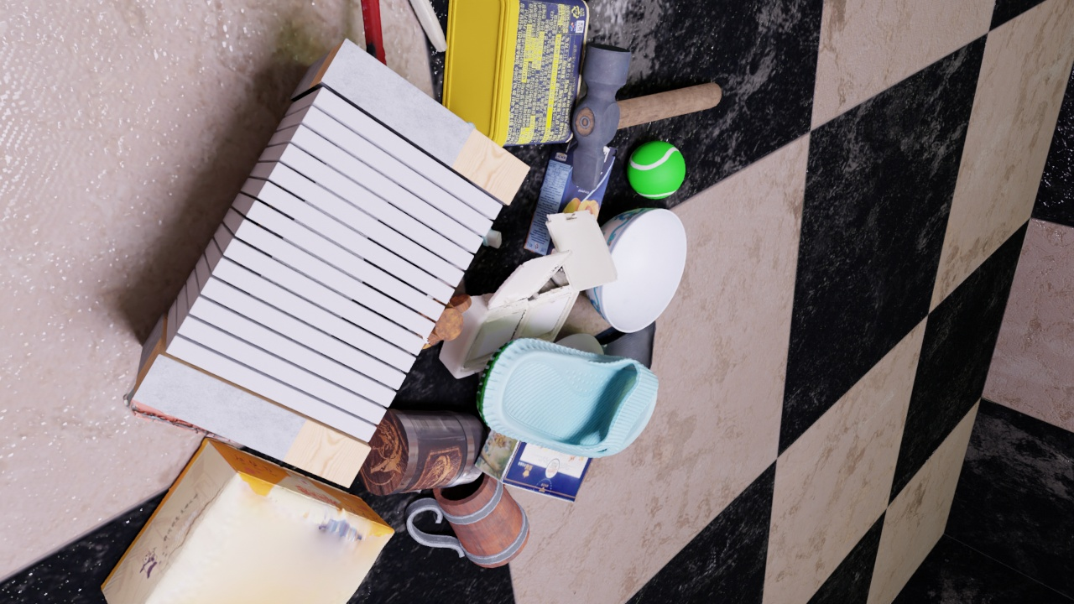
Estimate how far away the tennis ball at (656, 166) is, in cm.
87.4
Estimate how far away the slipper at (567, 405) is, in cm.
74.3
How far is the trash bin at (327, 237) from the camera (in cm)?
54.5
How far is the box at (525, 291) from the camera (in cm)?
75.9
